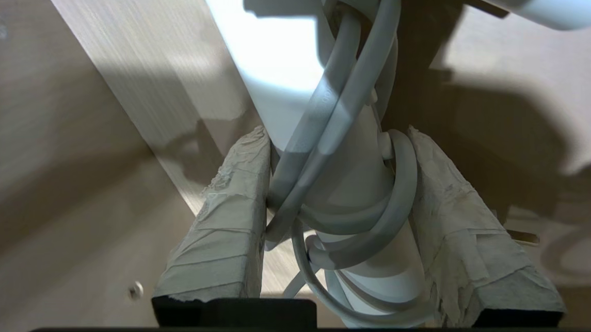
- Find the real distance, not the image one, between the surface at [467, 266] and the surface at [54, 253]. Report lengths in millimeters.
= 154
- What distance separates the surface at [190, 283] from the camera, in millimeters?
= 72
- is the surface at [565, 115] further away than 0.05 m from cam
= Yes
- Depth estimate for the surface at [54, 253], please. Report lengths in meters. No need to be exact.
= 0.14
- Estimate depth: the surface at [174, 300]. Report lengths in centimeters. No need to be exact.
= 7
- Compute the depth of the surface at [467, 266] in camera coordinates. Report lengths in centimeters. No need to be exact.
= 7
